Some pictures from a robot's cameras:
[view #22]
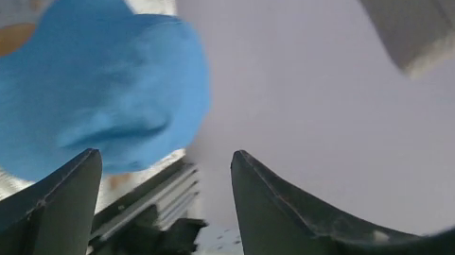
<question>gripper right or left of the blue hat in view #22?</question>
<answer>Right.</answer>
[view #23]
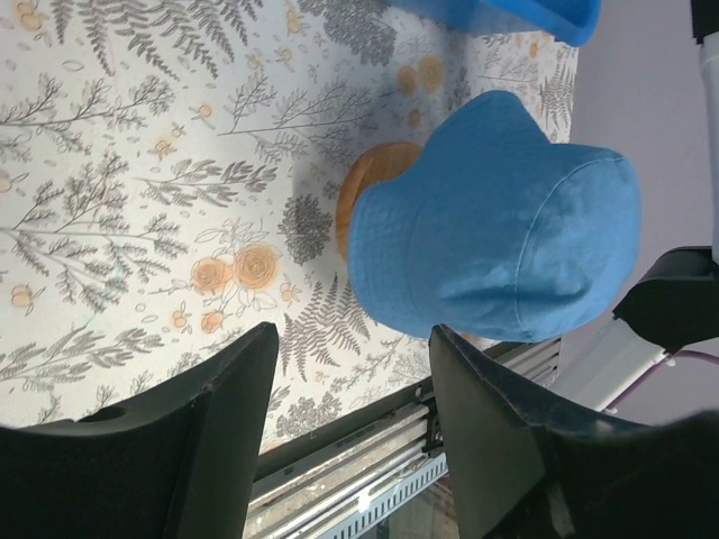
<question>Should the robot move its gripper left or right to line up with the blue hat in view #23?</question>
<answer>Right.</answer>
